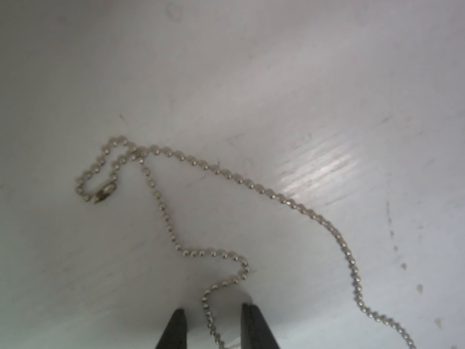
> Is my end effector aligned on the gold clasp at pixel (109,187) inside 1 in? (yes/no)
no
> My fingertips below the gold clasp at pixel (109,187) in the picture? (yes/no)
yes
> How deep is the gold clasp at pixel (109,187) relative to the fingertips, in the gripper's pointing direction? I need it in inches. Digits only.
0.3
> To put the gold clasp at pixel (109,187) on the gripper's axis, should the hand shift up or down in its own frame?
up
